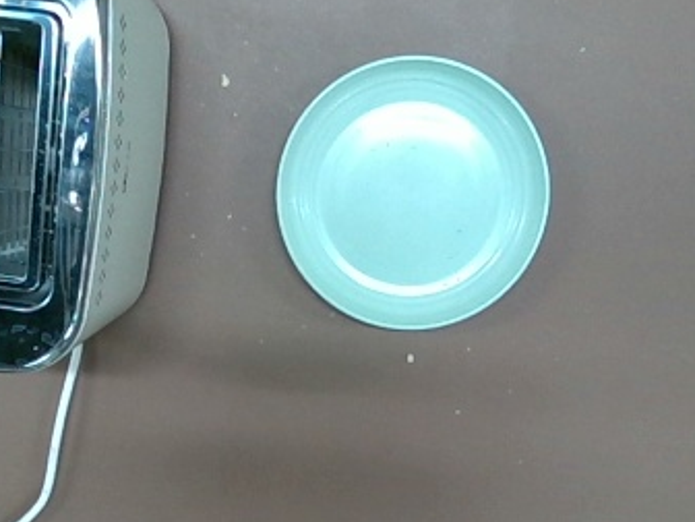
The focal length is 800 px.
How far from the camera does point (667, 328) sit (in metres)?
0.630

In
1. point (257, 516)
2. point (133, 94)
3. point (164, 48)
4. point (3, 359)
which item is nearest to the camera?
point (3, 359)

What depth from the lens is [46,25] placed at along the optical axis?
0.414 m

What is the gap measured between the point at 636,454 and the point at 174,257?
398 millimetres

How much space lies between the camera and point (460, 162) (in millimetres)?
603

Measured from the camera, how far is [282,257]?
61.6cm

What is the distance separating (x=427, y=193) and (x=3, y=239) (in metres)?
0.301

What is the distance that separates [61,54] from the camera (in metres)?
0.417

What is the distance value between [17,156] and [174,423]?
10.18 inches

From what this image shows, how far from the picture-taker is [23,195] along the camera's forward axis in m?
0.477

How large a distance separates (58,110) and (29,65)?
68 mm

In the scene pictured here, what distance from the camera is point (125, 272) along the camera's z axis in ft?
1.698

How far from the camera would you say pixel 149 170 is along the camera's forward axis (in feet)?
1.817

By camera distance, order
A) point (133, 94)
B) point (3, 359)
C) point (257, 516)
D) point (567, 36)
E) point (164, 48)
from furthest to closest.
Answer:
point (257, 516) > point (567, 36) > point (164, 48) > point (133, 94) > point (3, 359)

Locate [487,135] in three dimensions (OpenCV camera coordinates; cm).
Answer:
(10.2, -9.1, 59.9)

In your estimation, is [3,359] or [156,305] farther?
[156,305]

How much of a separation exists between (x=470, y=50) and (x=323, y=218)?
0.163 metres

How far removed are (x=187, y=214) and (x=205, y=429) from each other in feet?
0.564

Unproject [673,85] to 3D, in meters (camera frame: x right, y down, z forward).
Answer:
(0.239, -0.128, 0.608)

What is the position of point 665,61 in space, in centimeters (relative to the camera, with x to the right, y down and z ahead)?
(23.2, -14.6, 60.5)

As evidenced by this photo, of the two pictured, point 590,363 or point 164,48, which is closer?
point 164,48

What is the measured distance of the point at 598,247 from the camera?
621 millimetres

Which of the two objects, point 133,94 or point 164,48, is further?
point 164,48
